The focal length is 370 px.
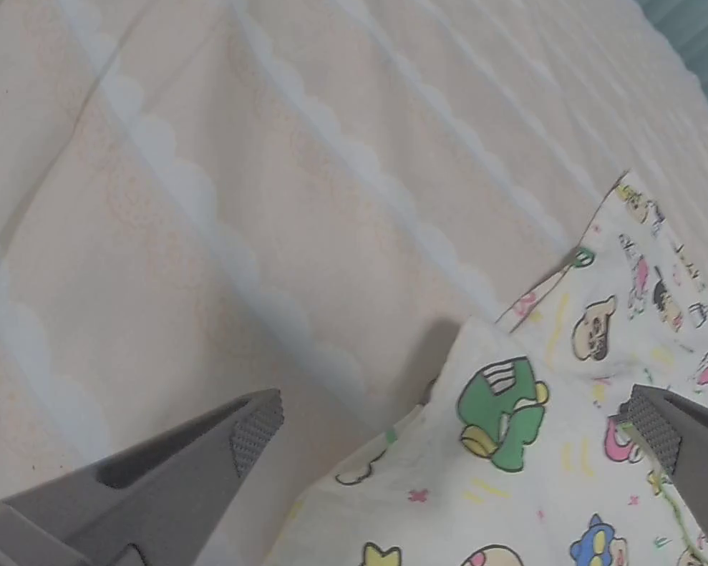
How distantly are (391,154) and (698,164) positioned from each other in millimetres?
555

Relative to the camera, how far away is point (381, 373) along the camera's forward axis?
0.149 metres

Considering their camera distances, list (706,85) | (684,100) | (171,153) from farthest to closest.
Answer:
(706,85), (684,100), (171,153)

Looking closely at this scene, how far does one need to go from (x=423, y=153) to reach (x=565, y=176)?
0.408ft

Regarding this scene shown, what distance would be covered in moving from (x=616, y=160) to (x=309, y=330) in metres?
0.313

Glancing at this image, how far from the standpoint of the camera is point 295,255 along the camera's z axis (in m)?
0.149

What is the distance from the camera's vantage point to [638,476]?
0.522 ft

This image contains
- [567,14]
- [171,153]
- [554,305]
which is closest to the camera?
[171,153]

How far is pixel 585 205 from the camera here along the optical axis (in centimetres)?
23.1

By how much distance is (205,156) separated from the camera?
14.5 cm

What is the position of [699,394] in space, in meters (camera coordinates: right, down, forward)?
(0.282, 0.113, 0.227)

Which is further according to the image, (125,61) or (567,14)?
(567,14)

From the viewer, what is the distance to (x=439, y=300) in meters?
0.167

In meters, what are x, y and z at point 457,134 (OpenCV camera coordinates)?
(0.060, -0.088, 0.203)

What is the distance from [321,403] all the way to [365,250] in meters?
0.065

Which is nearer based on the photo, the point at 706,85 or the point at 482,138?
the point at 482,138

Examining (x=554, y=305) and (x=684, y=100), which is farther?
(x=684, y=100)

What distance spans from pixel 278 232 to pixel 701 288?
0.397 metres

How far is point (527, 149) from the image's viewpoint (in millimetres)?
225

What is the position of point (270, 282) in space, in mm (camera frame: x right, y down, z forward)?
(-32, 0, 143)

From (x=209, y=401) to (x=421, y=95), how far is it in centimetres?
18.9

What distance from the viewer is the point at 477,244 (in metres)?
0.184

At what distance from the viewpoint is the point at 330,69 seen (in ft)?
0.591
